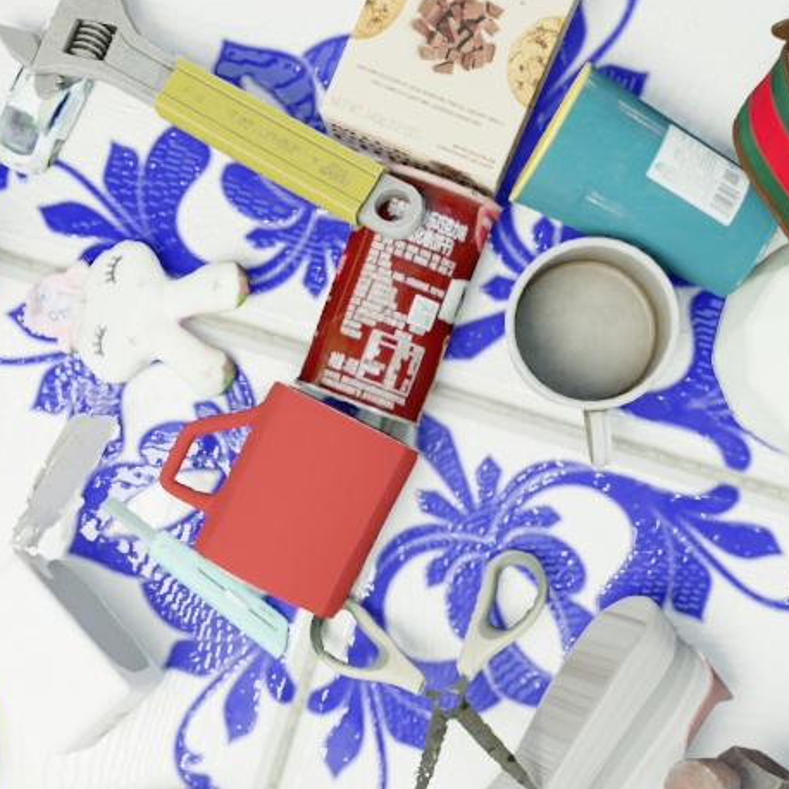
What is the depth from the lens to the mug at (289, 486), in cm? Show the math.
Opposite edges: (176, 437), (377, 539)
Actual span parallel to the image plane ≈ 11.7 cm
Span in the image = sqrt((377 - 176)^2 + (539 - 437)^2) = 225 px
Focal length ≈ 1580 px
Depth = focal length * actual span / span in the image = 1580 * 11.7 / 225 = 82.2 cm
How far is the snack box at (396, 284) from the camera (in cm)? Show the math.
Opposite edges: (438, 180), (349, 413)
Actual span parallel to the image plane ≈ 12.9 cm
Span in the image = sqrt((438 - 349)^2 + (413 - 180)^2) = 249 px
Depth = focal length * actual span / span in the image = 1580 * 12.9 / 249 = 81.9 cm
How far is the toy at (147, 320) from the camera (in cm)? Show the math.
Opposite edges: (23, 323), (229, 357)
Actual span parallel to the image plane ≈ 11.2 cm
Span in the image = sqrt((229 - 23)^2 + (357 - 323)^2) = 209 px
Depth = focal length * actual span / span in the image = 1580 * 11.2 / 209 = 84.7 cm
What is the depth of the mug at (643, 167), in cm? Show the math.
Opposite edges: (546, 129), (762, 257)
Actual span parallel to the image plane ≈ 12.7 cm
Span in the image = sqrt((762 - 546)^2 + (257 - 129)^2) = 251 px
Depth = focal length * actual span / span in the image = 1580 * 12.7 / 251 = 79.9 cm
